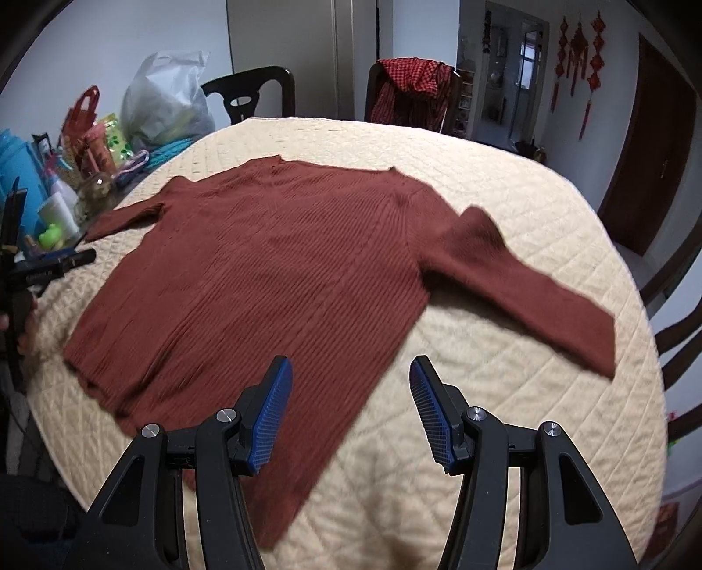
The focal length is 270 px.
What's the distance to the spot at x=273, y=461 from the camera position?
13.0 centimeters.
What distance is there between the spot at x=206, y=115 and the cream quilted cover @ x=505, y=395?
103.9 centimeters.
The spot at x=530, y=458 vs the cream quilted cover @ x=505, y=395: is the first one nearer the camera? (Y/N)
Y.
